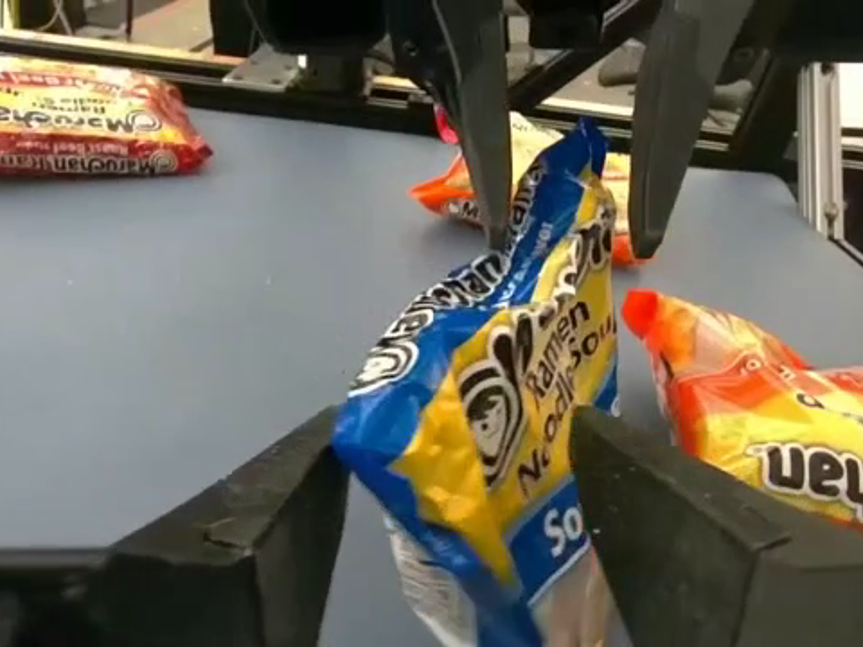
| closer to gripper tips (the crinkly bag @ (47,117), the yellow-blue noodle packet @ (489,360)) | the yellow-blue noodle packet |
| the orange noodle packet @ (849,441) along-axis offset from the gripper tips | 3.9 cm |
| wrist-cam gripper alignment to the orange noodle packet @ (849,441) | 10.8 cm to the right, 2.6 cm down |
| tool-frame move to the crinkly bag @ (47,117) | 21.5 cm to the left, 5.7 cm up, 24.9 cm forward |
